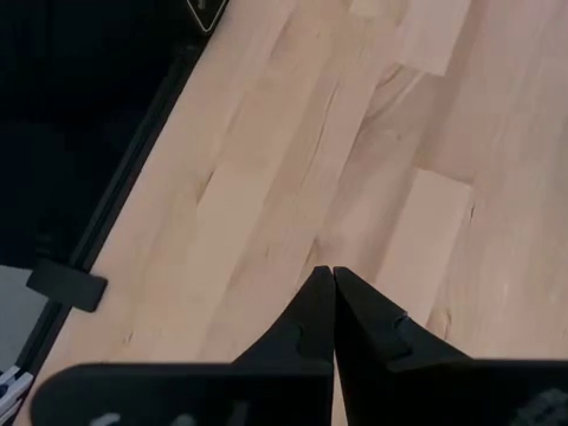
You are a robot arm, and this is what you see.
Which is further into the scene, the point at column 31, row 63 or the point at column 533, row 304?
The point at column 31, row 63
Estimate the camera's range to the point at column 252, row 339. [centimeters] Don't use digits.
Twenty-seven centimetres
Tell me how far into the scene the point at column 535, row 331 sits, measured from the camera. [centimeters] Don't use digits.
Twenty-five centimetres
